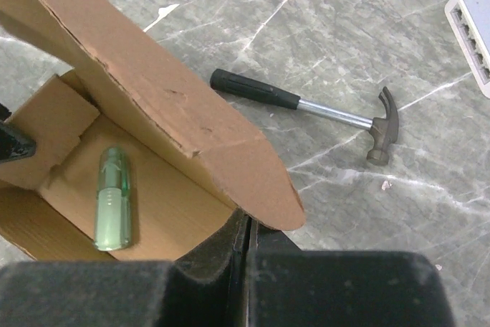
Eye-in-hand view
Input: If I pad the canvas so the green tube ends up centred, which side needs no padding, left or right?
Output: Right
Input: If the image were rotated by four quarter turns, would the green tube sit on the right or left?
Output: Left
